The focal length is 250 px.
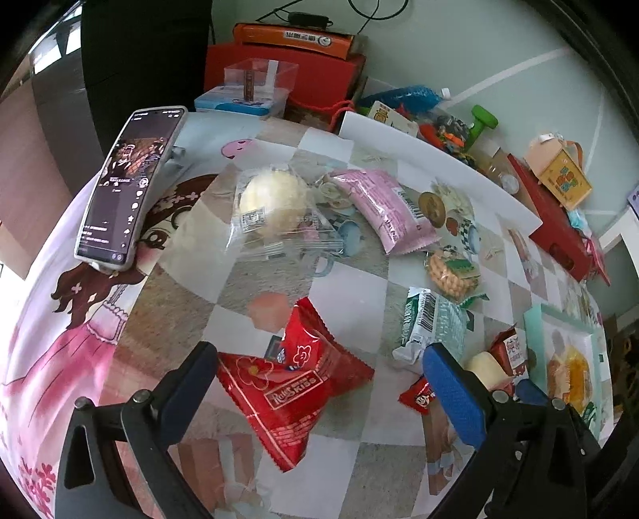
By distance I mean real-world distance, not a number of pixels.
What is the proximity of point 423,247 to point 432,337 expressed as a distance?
9.3 centimetres

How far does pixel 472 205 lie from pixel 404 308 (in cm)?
21.7

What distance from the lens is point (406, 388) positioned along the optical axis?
0.165 m

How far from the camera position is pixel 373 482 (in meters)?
0.125

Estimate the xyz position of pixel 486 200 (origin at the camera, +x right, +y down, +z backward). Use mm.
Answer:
(278, -123, -324)

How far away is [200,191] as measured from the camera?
0.203 m

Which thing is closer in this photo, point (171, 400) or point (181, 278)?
point (171, 400)

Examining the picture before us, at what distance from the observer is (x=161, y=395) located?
0.063m

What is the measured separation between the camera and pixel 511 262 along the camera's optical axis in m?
0.268

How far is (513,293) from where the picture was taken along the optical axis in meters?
0.247

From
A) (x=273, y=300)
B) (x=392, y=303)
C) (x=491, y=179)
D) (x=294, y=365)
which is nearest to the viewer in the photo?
(x=294, y=365)

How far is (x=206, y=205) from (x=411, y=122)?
0.418m

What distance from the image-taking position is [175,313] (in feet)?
0.467

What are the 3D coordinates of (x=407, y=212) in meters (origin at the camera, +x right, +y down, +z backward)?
(0.079, -0.055, -0.204)

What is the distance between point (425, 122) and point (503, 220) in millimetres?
285

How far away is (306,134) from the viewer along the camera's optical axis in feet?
0.887

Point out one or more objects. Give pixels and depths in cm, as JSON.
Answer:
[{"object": "pink pillow packet", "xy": [383, 208], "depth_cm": 20.5}, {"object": "crinkled red foil snack packet", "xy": [288, 383], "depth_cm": 11.0}, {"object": "stand", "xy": [177, 153], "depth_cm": 21.1}, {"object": "pale round bun", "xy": [271, 199], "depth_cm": 16.3}]

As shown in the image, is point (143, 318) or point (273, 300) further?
point (273, 300)
